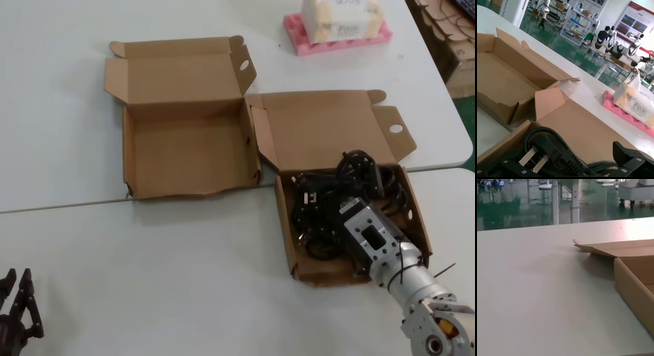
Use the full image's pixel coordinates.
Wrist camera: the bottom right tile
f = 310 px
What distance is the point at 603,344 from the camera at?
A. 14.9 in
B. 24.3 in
A

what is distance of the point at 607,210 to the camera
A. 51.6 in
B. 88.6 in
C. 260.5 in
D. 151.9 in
D

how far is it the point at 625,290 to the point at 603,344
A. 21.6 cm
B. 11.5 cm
B

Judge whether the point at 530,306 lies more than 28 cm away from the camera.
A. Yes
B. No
A

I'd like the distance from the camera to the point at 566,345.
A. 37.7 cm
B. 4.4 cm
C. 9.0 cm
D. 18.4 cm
A

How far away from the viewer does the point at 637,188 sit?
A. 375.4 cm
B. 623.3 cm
A

